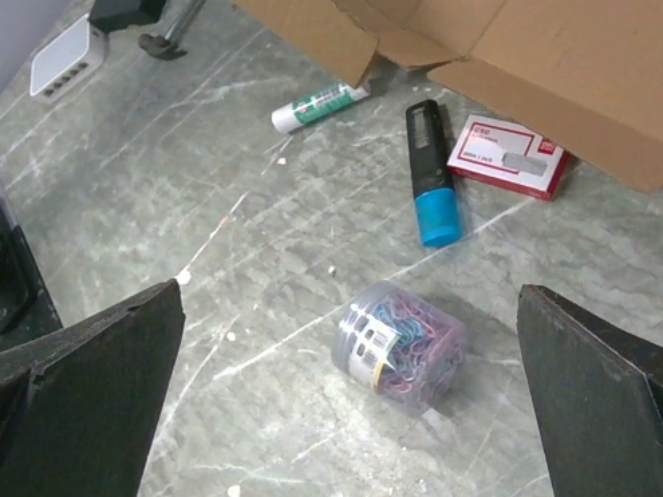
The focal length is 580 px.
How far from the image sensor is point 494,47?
0.391 meters

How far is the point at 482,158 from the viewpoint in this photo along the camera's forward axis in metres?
0.354

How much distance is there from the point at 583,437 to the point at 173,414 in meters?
0.394

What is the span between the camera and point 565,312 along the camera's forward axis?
0.113m

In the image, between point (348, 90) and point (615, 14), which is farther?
point (348, 90)

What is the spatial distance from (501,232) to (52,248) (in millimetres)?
471

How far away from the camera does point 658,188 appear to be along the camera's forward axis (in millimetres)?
287

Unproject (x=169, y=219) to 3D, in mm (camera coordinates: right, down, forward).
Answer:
(-143, -27, 525)

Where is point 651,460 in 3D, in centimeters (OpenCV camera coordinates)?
(4.3, 2.9, 7.6)

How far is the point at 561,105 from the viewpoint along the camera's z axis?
347 millimetres

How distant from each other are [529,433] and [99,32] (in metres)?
0.642

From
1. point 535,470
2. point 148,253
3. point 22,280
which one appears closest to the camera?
point 535,470

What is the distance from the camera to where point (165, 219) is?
52.8cm

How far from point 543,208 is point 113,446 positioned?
28.6 cm

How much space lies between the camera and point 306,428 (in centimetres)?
38.2

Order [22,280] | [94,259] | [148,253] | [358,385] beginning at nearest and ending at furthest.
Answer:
[358,385], [148,253], [94,259], [22,280]

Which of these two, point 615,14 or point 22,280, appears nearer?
point 615,14

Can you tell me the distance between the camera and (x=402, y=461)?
13.36 inches

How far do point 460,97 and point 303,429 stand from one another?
0.808 ft

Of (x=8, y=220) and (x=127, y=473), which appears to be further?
(x=8, y=220)

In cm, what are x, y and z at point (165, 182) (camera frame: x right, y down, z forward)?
(-15.2, -6.1, 54.5)

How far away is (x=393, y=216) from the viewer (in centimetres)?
39.5

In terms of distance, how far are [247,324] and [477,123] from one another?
8.61 inches
